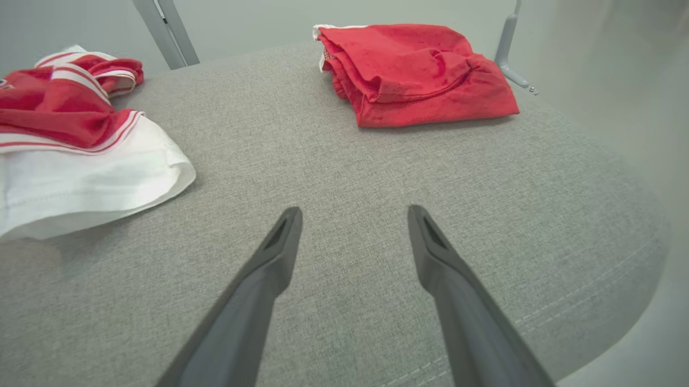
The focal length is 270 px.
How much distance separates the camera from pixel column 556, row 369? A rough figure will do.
13 cm
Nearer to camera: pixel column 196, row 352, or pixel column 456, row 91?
Pixel column 196, row 352
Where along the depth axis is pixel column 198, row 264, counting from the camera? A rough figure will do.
16 cm
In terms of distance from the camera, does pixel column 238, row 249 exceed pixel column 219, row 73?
No
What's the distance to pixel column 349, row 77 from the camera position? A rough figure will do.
22 cm
